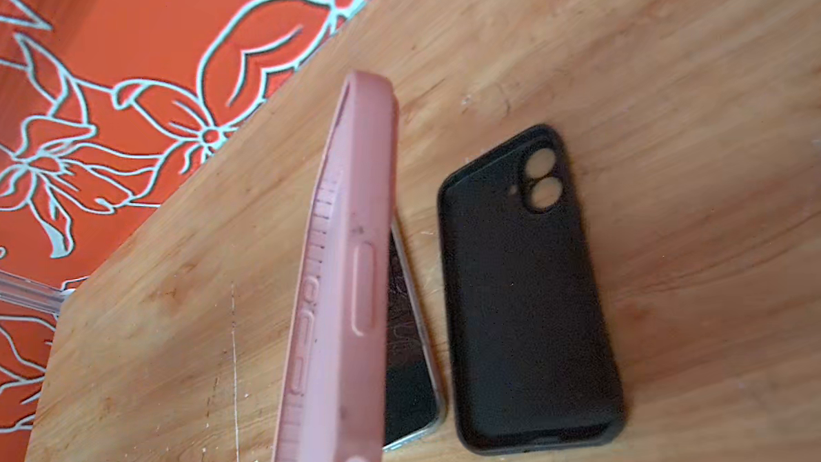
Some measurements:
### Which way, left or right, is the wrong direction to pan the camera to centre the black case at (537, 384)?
left

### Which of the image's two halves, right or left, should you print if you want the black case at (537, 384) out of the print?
left

